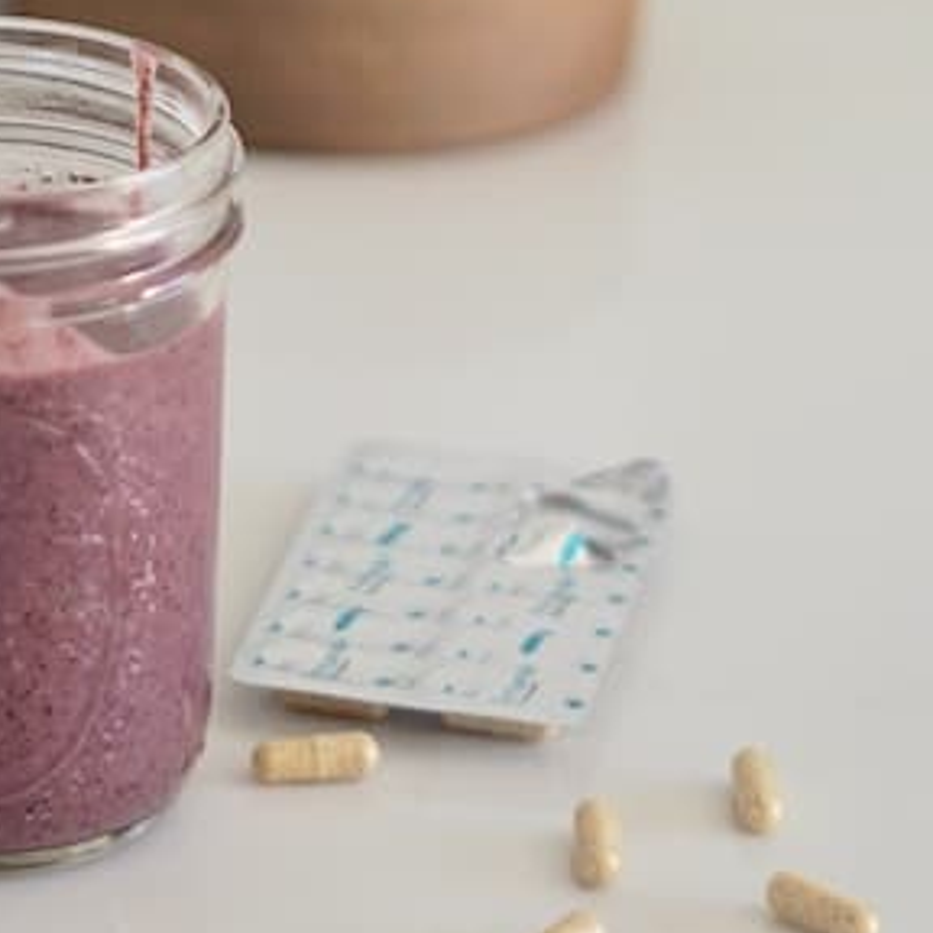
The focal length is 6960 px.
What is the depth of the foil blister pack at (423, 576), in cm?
124.4
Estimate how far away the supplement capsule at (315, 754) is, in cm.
119.3
